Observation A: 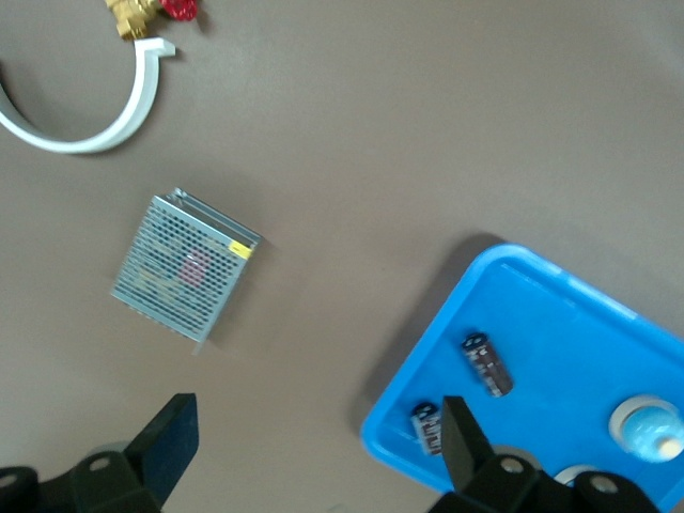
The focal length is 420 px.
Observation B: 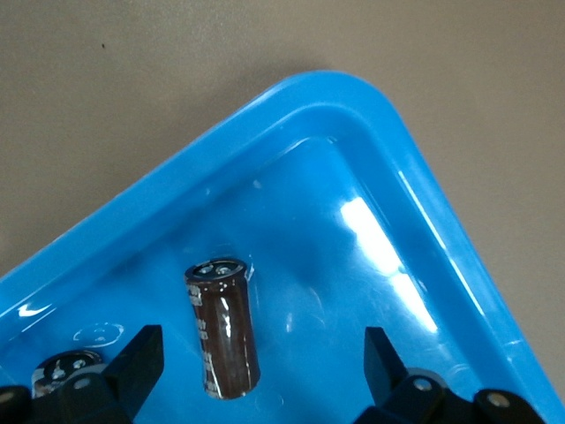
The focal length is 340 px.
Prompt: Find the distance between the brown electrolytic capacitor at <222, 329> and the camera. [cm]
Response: 15.3 cm

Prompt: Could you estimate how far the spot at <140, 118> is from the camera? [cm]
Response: 16.2 cm

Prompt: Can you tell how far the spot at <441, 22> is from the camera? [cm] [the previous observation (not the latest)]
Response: 36.0 cm

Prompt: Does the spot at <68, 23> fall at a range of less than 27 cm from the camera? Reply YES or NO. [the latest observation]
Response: YES

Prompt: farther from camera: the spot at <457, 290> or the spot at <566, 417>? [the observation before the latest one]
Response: the spot at <566, 417>

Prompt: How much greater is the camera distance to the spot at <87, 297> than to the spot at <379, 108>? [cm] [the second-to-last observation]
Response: 5.7 cm

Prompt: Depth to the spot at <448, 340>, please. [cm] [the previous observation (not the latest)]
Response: 42.9 cm

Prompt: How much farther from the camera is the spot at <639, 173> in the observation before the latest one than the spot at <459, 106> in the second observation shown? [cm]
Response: 21.9 cm

